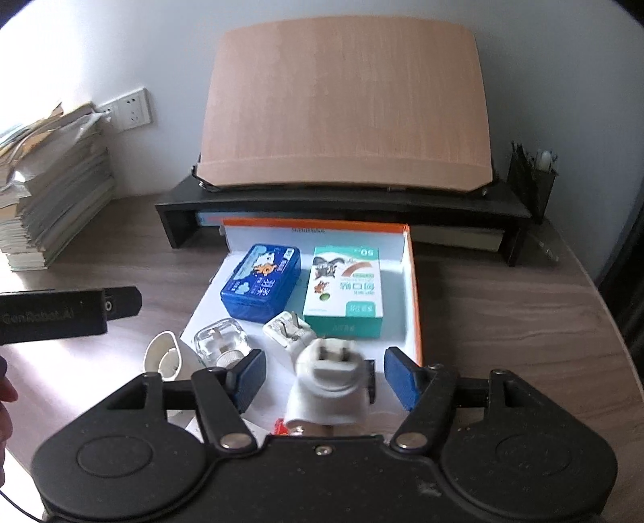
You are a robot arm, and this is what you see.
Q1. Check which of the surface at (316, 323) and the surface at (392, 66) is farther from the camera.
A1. the surface at (392, 66)

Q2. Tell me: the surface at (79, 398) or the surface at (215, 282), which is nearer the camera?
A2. the surface at (79, 398)

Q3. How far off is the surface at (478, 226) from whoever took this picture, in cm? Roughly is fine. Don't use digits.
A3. thirty-four centimetres

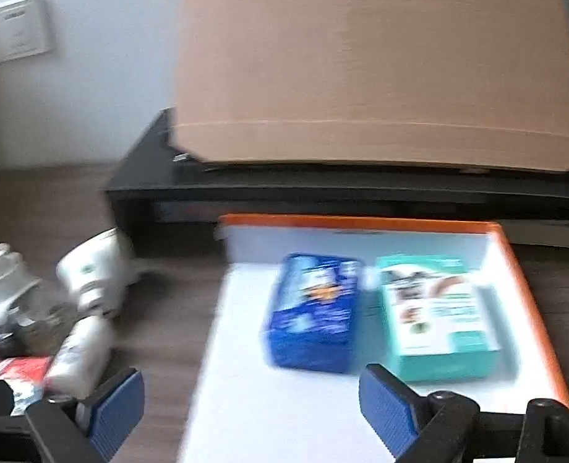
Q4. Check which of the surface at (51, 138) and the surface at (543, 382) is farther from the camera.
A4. the surface at (51, 138)

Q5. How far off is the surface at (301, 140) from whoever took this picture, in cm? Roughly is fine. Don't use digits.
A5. thirty-seven centimetres

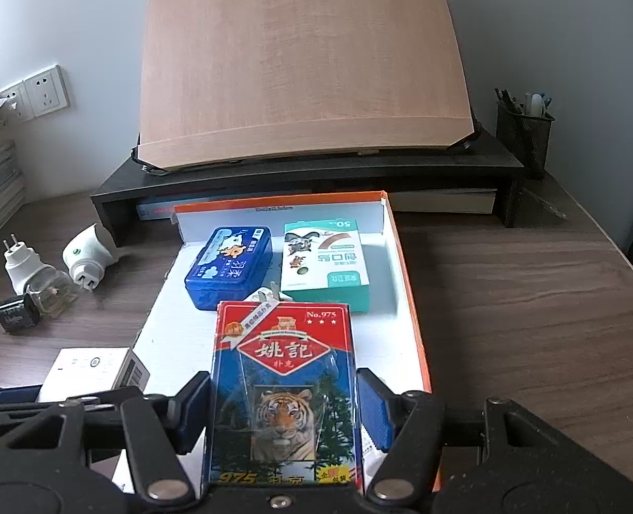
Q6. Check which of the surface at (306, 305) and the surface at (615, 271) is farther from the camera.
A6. the surface at (615, 271)

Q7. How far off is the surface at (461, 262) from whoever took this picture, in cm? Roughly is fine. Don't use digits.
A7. thirty-six centimetres

